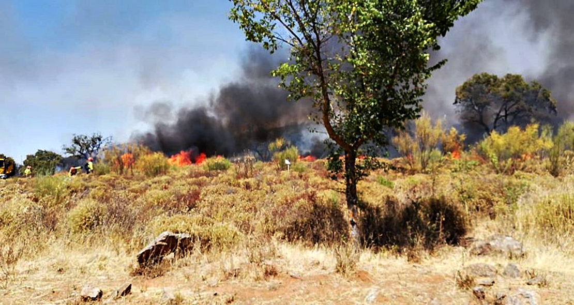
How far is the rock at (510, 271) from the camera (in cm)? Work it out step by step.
Edges: (502, 272), (520, 272)
Physical span ≈ 28.1 cm
Apparent span = 520 − 502 = 18 px
Focal length ≈ 340 px
Depth = focal length × physical span / apparent span = 340 × 28.1 / 18 = 530.8 cm
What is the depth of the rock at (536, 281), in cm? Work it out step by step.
Edges: (526, 281), (546, 284)
Physical span ≈ 30.4 cm
Apparent span = √((546 − 526)² + (284 − 281)²) = 20 px
Depth = focal length × physical span / apparent span = 340 × 30.4 / 20 = 516.8 cm
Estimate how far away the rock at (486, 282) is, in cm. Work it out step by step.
Edges: (476, 282), (495, 282)
Physical span ≈ 28.4 cm
Apparent span = 495 − 476 = 19 px
Depth = focal length × physical span / apparent span = 340 × 28.4 / 19 = 508.2 cm
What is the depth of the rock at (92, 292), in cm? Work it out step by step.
Edges: (79, 294), (102, 292)
Physical span ≈ 32.8 cm
Apparent span = √((102 − 79)² + (294 − 292)²) = 23 px
Depth = focal length × physical span / apparent span = 340 × 32.8 / 23 = 484.9 cm
